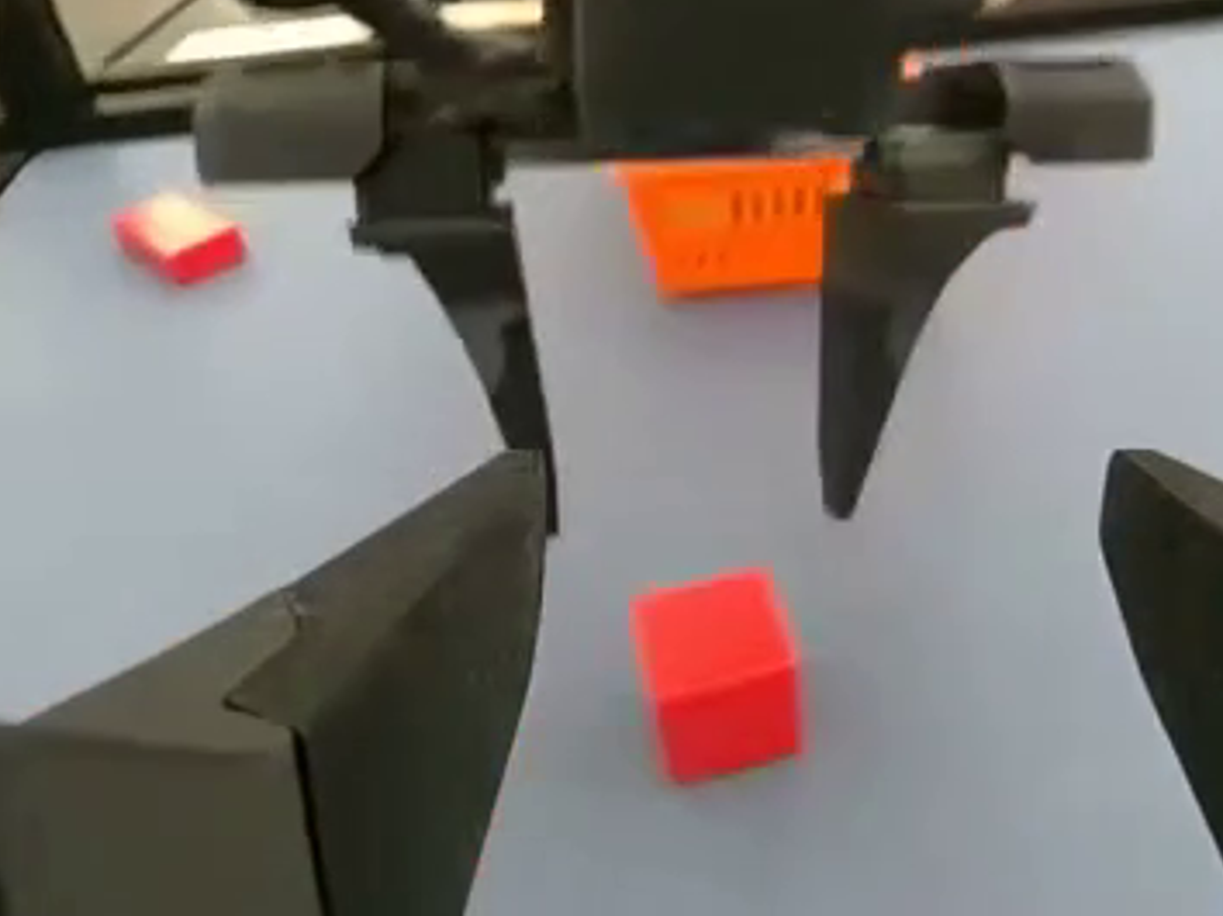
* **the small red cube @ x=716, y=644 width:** 3 centimeters
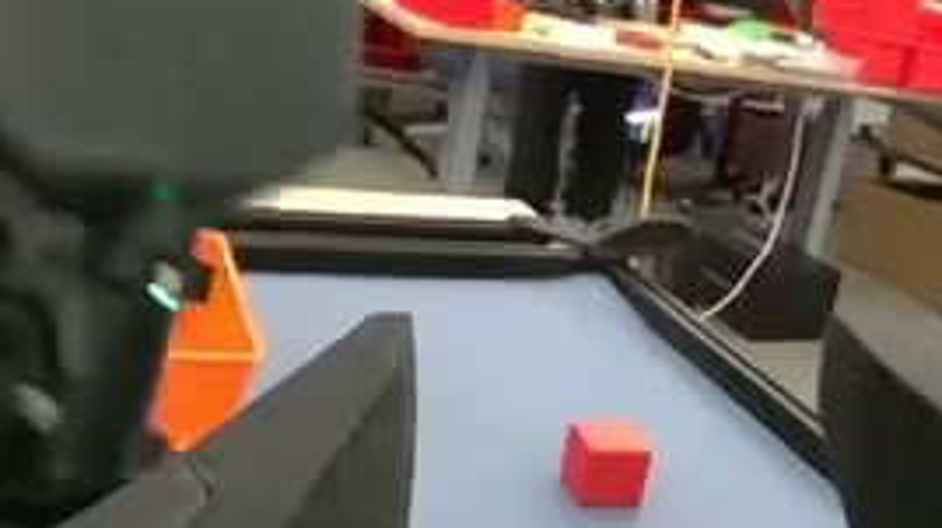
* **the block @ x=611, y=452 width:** 4 centimeters
